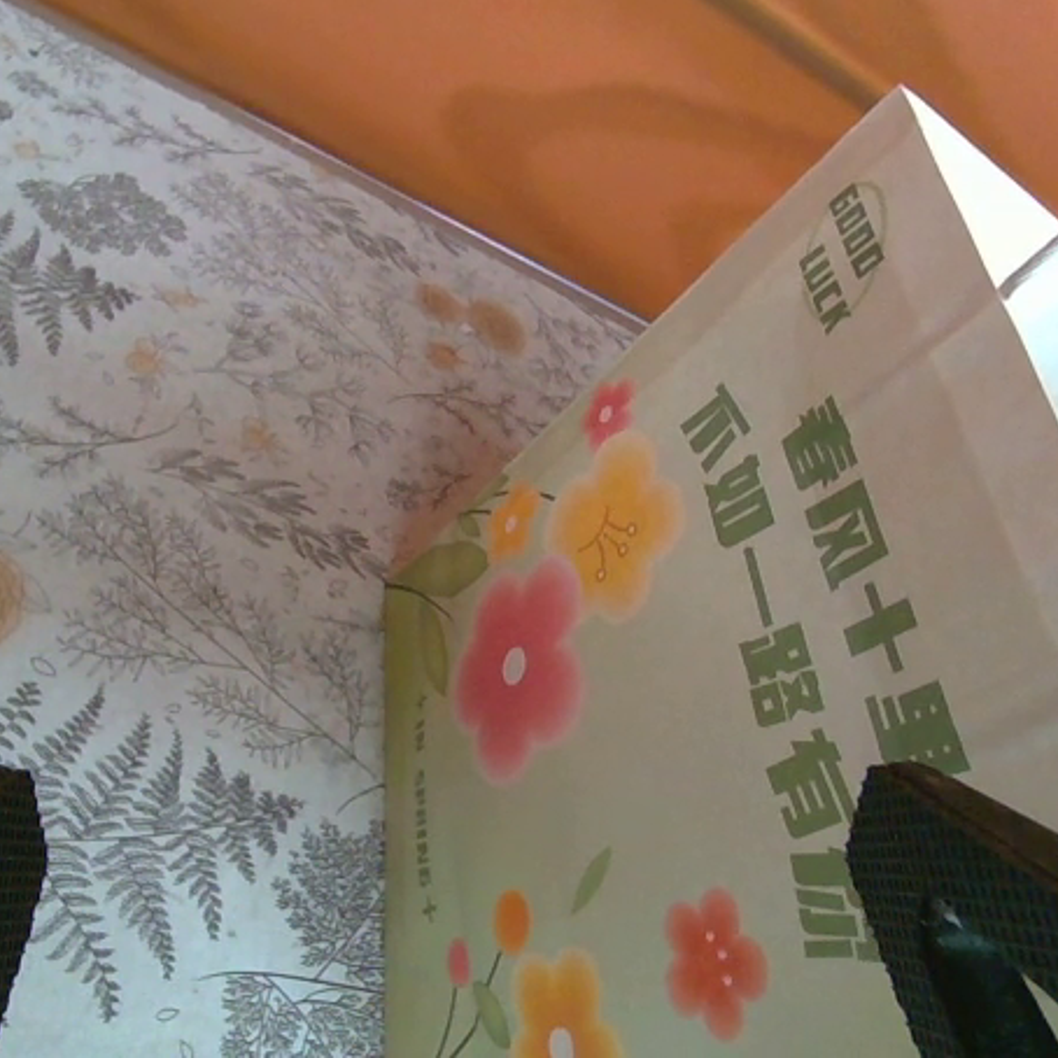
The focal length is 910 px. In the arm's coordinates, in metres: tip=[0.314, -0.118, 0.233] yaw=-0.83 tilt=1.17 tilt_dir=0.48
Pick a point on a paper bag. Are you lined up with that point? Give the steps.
Paper bag: at (854, 523)
Spot straight below the gripper: (24, 1028)
Offset right in the picture ~ 0.102 m
Offset up in the picture ~ 0.077 m
Picture right, in the arm's axes = (cos(yaw), sin(yaw)) = (cos(-0.83), sin(-0.83)) = (0.675, -0.738)
Picture up, in the arm's axes = (-sin(yaw), cos(yaw)) = (0.738, 0.675)
Move = offset right * picture right + offset up * picture up = 0.102 * (0.675, -0.738) + 0.077 * (0.738, 0.675) = (0.126, -0.023) m
New position = tip + move = (0.314, -0.118) + (0.126, -0.023) = (0.440, -0.141) m
Distance to move = sqrt(0.126**2 + (-0.023)**2) = 0.128 m
Lined up (within 0.02 m)? 0.128 >= 0.02, so no
